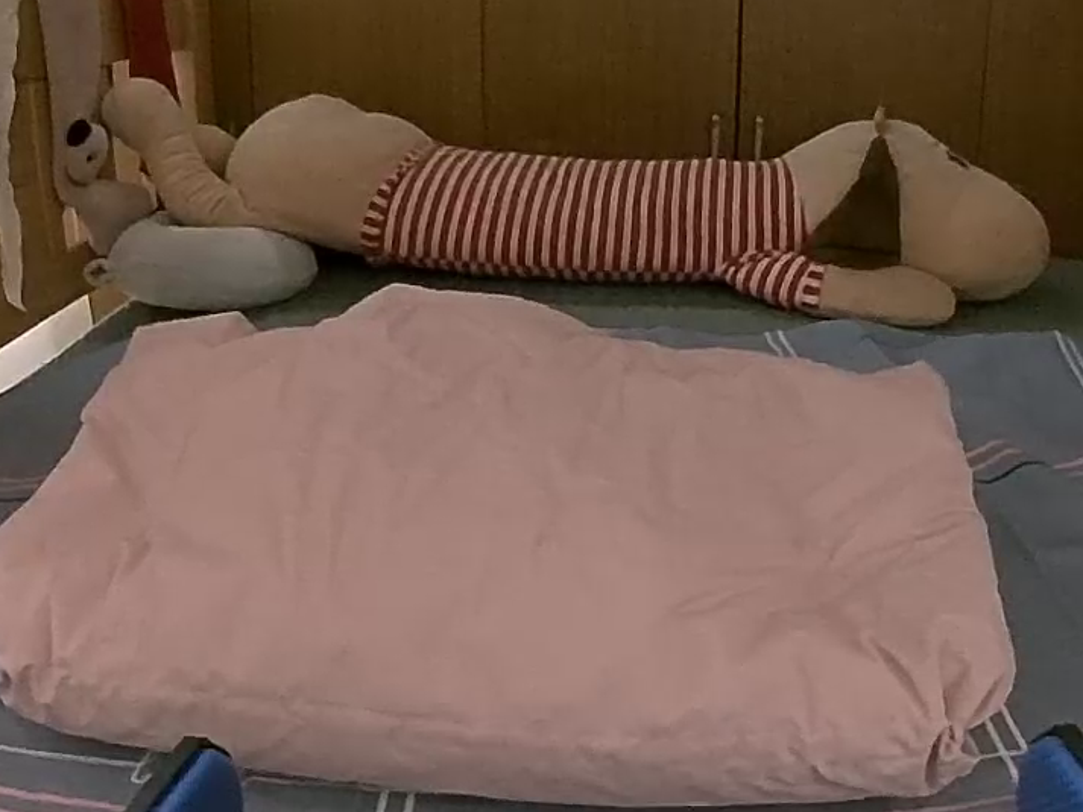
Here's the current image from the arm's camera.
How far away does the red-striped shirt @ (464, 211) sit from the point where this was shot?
42.9 inches
